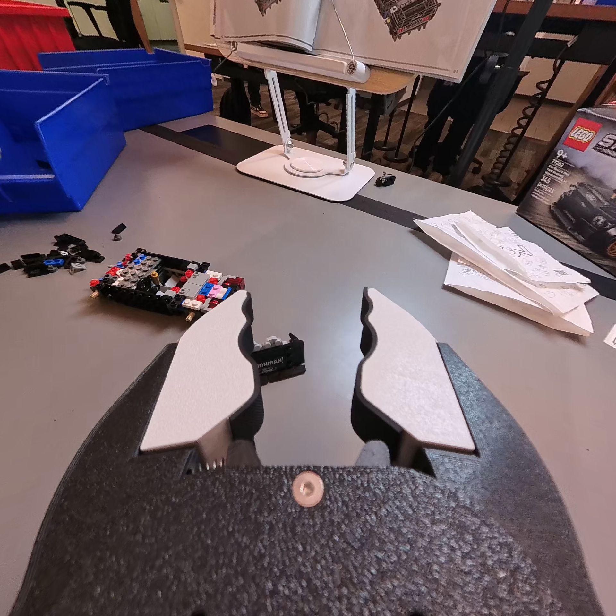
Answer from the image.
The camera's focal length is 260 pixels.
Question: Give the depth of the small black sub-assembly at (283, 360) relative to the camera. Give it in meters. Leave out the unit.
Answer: 0.207

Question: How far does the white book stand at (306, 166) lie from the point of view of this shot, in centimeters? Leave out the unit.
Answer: 47.3

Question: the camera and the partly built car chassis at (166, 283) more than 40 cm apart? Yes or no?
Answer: No.

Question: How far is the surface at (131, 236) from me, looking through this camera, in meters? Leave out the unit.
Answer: 0.322

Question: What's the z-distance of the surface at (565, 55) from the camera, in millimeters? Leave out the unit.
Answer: 1009

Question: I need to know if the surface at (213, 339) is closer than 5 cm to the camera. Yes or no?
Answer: No.

